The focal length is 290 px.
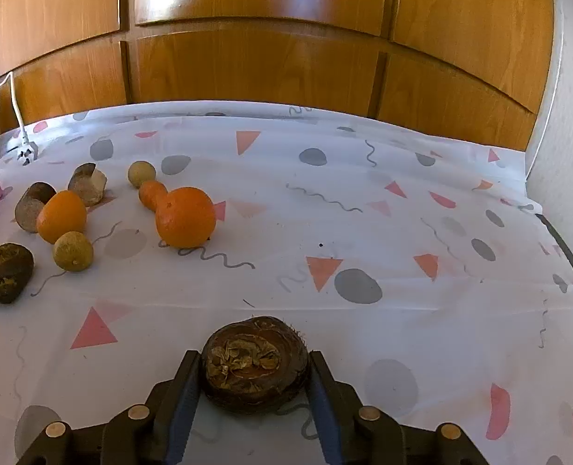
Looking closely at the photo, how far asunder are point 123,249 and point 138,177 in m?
0.085

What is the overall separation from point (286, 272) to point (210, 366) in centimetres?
8.4

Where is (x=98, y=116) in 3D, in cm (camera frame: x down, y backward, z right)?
(-19.7, -35.0, -28.0)

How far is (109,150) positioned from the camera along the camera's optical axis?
0.263 meters

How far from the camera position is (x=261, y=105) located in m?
0.396

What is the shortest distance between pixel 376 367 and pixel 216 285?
9.5 centimetres

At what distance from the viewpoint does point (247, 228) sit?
0.648 feet

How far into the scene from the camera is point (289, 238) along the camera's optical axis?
0.639 feet

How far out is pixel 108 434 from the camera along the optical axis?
0.050 metres

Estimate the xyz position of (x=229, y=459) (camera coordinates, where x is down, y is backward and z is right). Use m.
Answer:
(0.084, -0.081, -0.019)

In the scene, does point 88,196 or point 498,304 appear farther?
point 88,196

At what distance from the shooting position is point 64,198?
0.503 ft

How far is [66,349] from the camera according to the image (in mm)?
102

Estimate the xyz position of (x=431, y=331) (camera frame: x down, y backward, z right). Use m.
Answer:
(0.054, -0.146, 0.087)

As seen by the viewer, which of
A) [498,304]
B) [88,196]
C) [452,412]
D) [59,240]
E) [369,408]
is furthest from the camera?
[88,196]

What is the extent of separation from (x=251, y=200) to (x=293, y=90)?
0.265m

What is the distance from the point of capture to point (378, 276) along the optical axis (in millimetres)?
176

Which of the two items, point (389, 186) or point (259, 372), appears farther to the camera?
point (389, 186)

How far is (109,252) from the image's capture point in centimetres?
16.2

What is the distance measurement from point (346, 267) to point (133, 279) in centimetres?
13.1

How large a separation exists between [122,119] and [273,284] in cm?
38.1

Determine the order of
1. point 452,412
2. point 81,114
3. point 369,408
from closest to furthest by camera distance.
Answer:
point 369,408, point 452,412, point 81,114

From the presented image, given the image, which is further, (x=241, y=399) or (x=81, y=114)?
(x=81, y=114)
